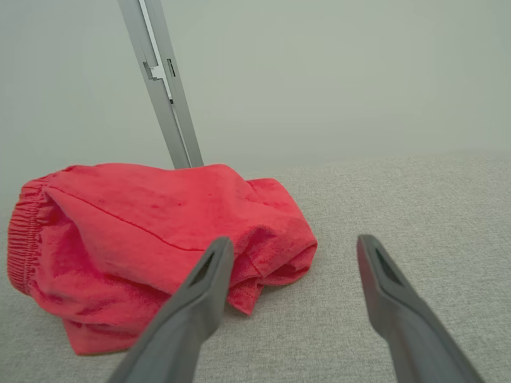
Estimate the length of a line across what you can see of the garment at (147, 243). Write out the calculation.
Actual size ≈ 21.6 cm
Endpoints: (10, 282), (295, 202)
Size in the image = √((295 - 10)² + (282 - 202)²) = 296 px
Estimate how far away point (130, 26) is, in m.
0.607
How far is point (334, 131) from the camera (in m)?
0.743
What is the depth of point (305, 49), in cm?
64.4
